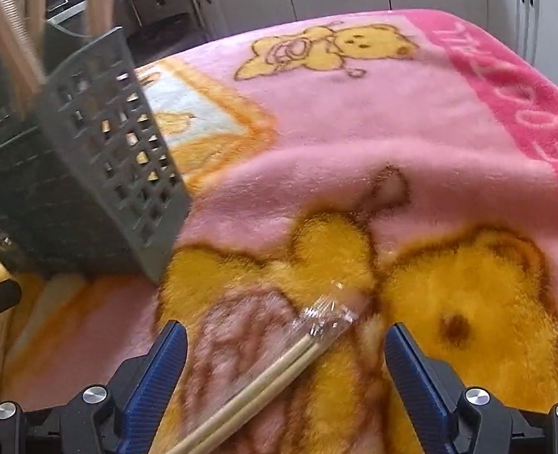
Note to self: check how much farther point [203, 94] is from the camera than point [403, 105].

10.3 cm

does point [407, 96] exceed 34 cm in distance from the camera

no

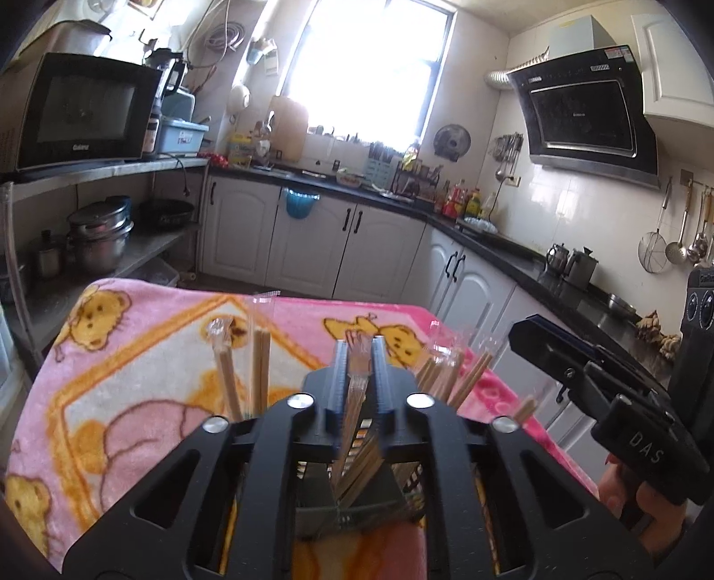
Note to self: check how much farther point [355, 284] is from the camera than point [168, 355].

130.2 cm

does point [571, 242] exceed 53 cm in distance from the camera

yes

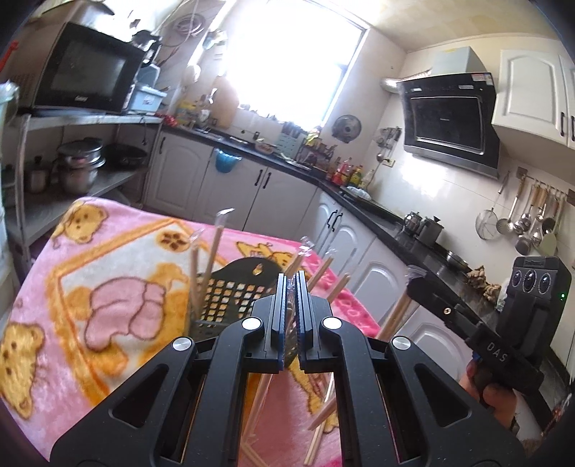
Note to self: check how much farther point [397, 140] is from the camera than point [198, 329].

152.2 cm

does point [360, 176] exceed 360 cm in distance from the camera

no

